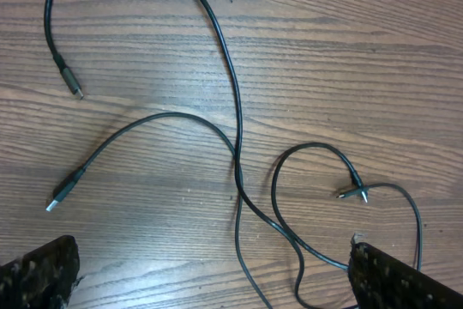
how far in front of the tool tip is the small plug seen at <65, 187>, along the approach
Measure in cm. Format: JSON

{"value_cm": 14.7}

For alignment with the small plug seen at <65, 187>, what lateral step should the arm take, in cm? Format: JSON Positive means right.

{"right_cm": -14.1}

